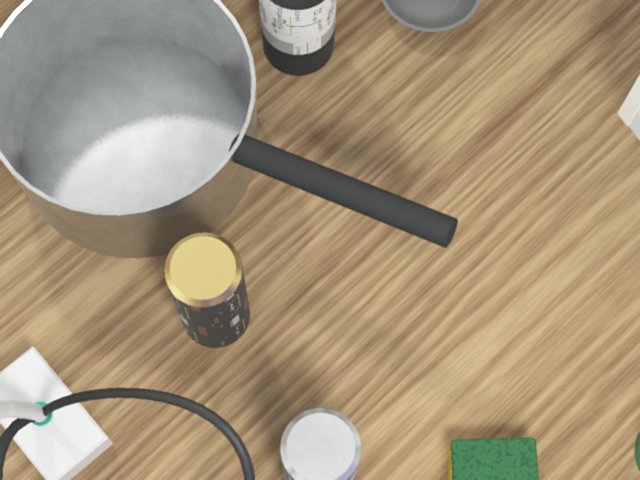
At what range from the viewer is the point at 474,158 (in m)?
1.043

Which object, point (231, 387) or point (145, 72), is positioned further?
point (145, 72)

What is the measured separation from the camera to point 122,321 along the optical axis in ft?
3.278

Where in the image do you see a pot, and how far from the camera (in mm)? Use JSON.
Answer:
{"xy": [151, 126], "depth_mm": 1045}

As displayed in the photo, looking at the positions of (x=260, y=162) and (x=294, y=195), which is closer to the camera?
(x=260, y=162)

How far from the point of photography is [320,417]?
0.843 m

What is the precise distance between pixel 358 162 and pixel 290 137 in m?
0.059

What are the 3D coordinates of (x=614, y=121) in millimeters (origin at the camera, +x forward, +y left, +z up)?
(1054, -242, 97)

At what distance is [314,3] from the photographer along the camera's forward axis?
0.950m

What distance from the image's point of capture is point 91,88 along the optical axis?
105.4cm

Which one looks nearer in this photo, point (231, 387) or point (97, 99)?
point (231, 387)

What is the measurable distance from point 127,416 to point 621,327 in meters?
0.388

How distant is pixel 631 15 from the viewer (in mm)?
1083

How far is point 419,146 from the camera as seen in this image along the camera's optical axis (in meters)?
1.045

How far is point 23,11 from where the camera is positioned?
95.6cm

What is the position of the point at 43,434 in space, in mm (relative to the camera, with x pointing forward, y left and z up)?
(942, 203, -143)

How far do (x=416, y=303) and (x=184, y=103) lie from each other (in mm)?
251

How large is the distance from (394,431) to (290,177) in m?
0.215
